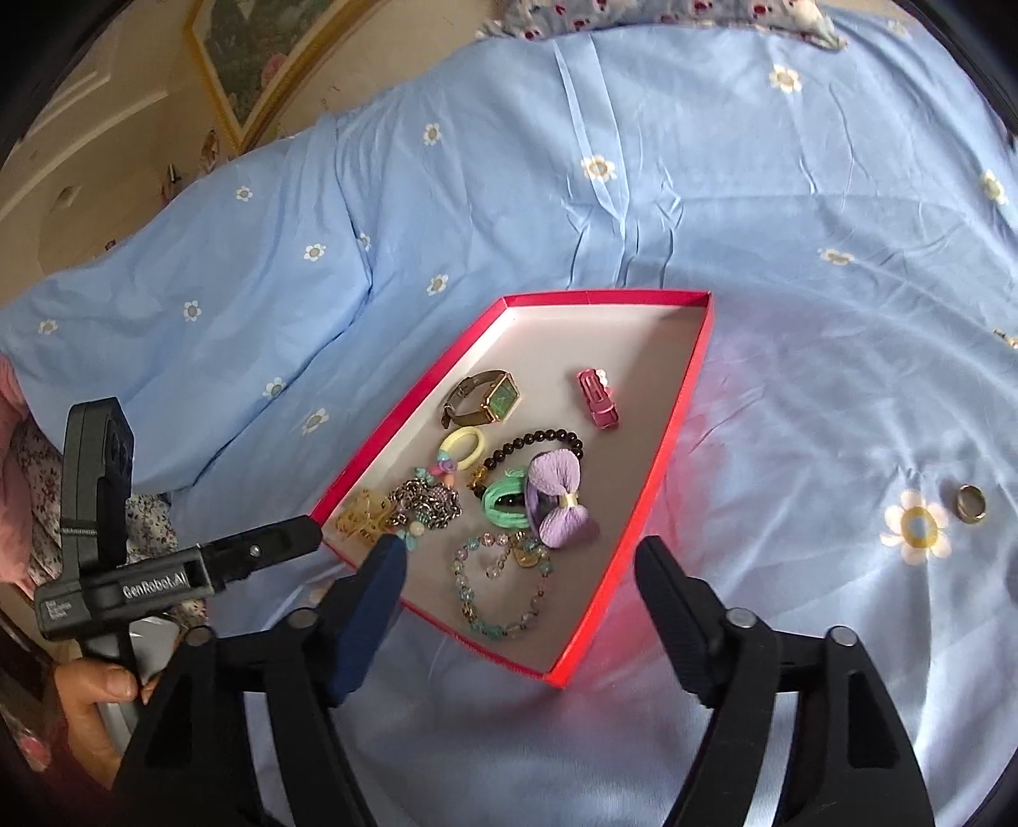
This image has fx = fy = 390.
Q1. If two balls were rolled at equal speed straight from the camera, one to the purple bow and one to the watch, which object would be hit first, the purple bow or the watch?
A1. the purple bow

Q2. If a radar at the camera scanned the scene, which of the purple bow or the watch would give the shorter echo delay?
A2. the purple bow

